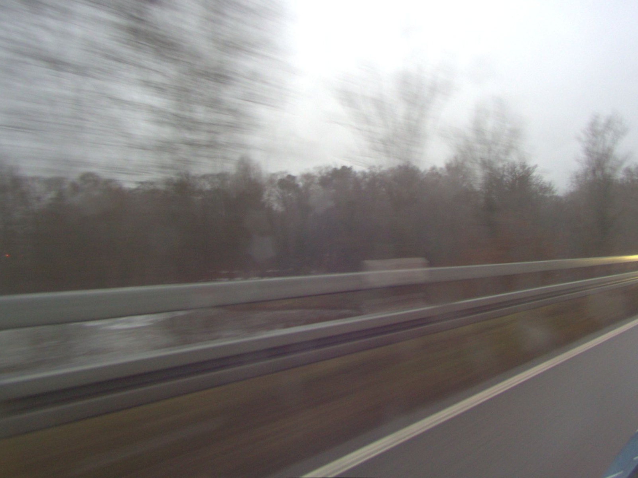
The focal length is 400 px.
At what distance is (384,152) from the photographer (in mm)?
12806

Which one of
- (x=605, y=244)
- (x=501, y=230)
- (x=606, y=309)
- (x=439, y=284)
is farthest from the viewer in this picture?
(x=605, y=244)

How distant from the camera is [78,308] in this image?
6141 mm

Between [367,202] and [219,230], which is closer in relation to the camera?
[219,230]

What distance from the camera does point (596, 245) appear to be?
23.9m

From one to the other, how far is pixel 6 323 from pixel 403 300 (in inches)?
2287

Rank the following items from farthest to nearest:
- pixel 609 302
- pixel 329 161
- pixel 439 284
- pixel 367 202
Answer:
1. pixel 367 202
2. pixel 329 161
3. pixel 609 302
4. pixel 439 284

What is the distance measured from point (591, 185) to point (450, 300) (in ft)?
49.6

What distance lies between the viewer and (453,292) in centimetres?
1305

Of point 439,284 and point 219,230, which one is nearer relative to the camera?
point 439,284

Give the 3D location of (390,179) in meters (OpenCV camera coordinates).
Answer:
(2.28, -1.83, 12.56)

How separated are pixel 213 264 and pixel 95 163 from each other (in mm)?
2532

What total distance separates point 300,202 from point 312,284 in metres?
63.7

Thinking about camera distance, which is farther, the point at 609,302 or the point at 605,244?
the point at 605,244

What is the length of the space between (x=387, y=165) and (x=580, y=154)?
18962 millimetres

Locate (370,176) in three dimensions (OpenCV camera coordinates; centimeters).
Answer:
(149, -175, 1140)

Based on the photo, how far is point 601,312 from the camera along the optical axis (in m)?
7.82

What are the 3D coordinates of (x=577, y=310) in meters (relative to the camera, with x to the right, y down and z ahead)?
(5.58, 1.49, 8.35)

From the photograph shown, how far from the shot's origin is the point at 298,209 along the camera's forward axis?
67.3 m

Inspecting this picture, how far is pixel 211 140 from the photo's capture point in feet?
22.5

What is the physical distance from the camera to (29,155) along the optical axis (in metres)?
5.59

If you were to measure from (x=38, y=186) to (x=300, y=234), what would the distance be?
6462cm

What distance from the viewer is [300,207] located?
72.2m
